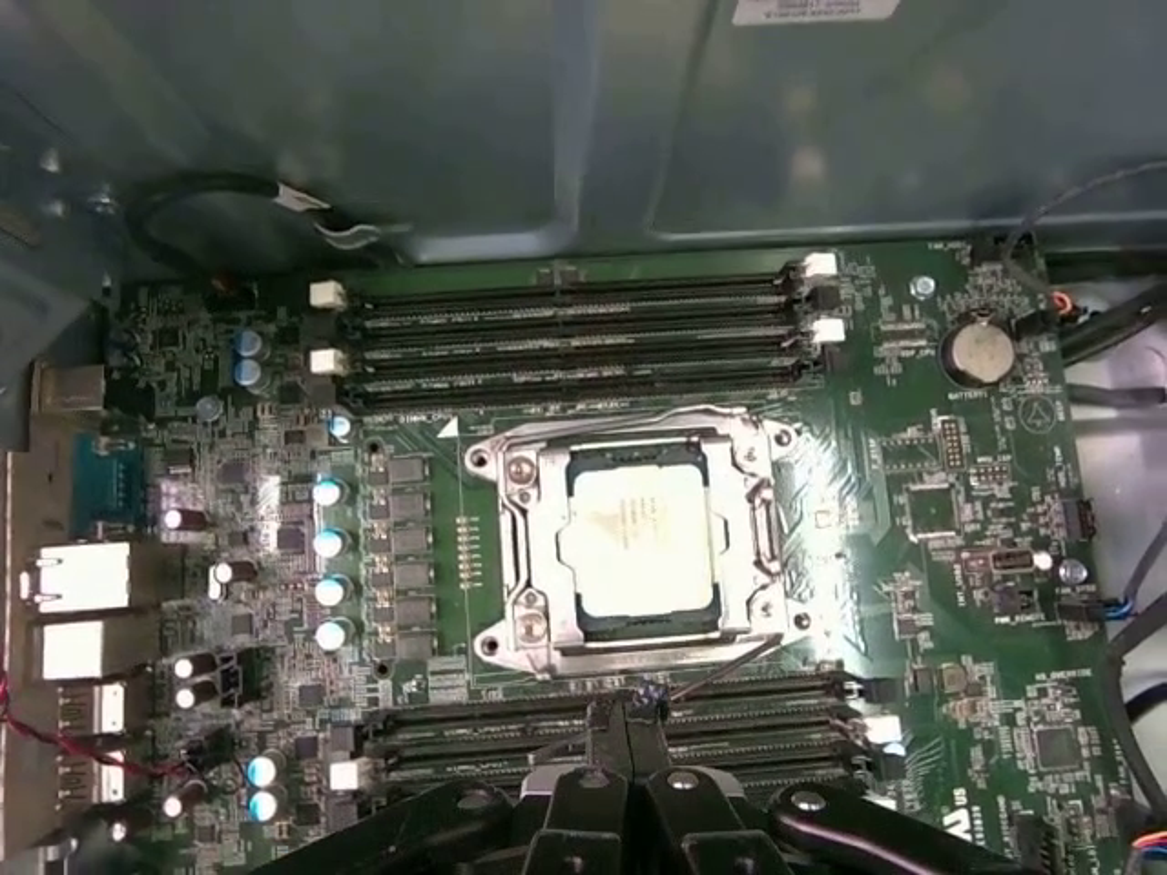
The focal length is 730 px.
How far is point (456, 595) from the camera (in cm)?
21.8
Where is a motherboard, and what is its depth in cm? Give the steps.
Location: (420, 509)
Edge pixels: (41, 556), (1089, 556)
Size in the image = 1089 - 41 = 1048 px
True size ≈ 30.4 cm
Distance = focal length * true size / size in the image = 730 * 30.4 / 1048 = 21.2 cm
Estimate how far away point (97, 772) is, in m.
0.194
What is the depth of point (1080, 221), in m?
0.234
